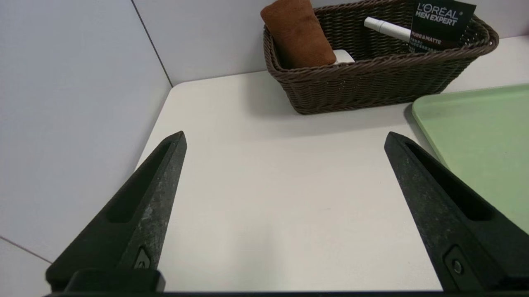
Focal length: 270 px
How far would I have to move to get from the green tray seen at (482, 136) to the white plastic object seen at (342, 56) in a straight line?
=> 0.236m.
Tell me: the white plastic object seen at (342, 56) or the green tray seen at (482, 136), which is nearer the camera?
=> The green tray.
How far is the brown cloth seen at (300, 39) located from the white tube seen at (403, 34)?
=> 0.166m.
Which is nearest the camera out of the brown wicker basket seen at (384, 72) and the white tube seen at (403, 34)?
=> The brown wicker basket.
